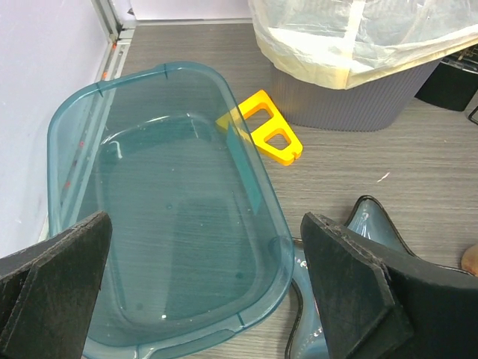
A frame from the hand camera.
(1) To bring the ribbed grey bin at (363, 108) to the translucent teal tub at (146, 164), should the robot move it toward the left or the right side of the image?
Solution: Left
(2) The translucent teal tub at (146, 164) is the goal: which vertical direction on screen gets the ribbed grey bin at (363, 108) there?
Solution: Down
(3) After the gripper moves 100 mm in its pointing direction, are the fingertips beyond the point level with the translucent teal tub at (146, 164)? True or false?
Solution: False
